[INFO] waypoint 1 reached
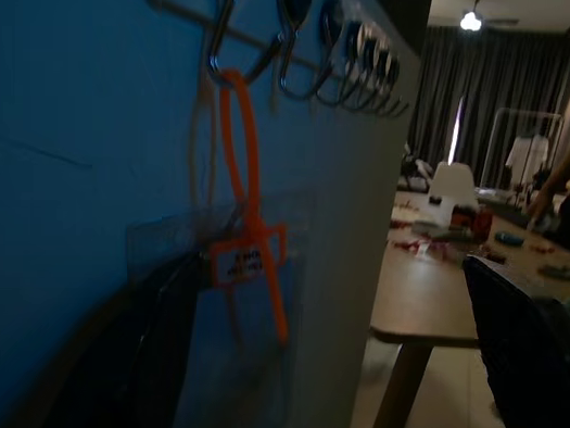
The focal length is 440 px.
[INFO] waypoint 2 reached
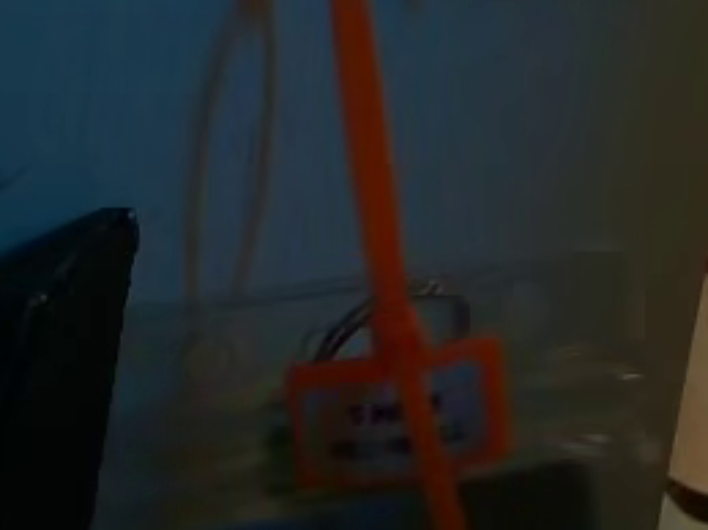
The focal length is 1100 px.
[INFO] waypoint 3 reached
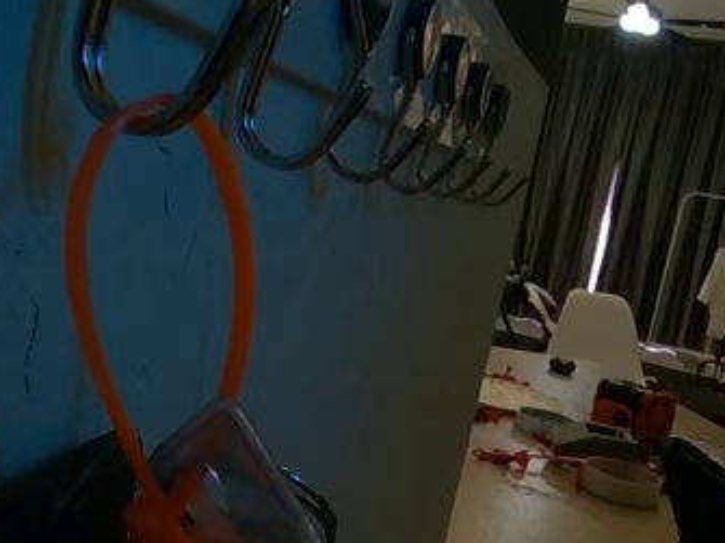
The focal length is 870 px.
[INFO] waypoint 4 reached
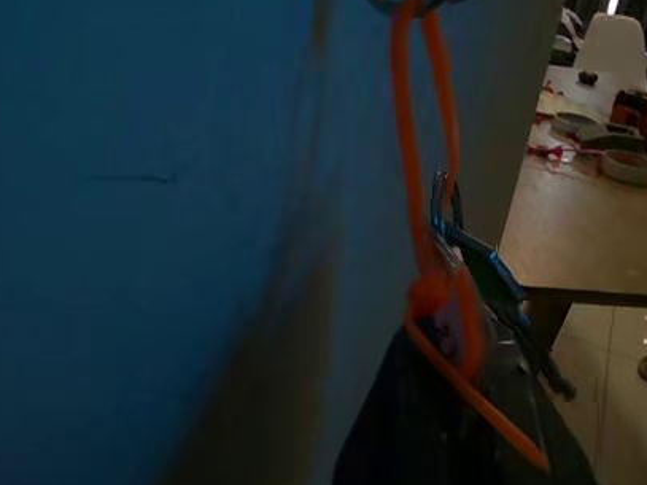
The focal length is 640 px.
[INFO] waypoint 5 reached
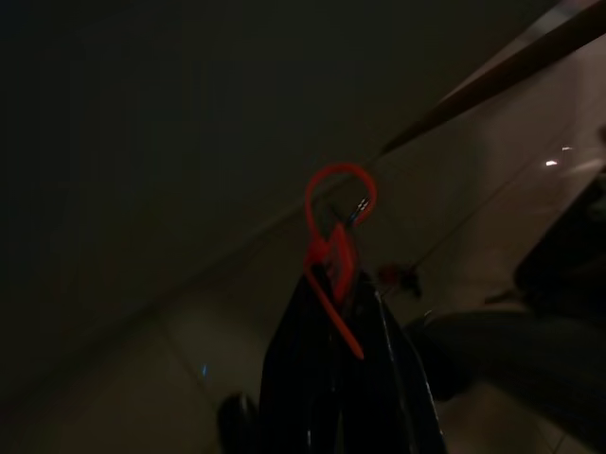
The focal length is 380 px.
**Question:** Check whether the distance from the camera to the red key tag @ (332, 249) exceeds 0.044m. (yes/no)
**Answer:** Yes

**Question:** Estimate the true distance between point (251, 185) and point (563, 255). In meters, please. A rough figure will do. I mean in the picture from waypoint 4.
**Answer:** 0.65

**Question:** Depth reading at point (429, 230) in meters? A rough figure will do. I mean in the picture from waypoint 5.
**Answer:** 0.89

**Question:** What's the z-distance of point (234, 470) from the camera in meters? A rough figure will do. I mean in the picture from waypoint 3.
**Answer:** 0.10

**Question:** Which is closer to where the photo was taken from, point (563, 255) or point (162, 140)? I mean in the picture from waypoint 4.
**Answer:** point (162, 140)

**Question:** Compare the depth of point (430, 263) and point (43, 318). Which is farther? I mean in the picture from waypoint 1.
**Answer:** point (430, 263)

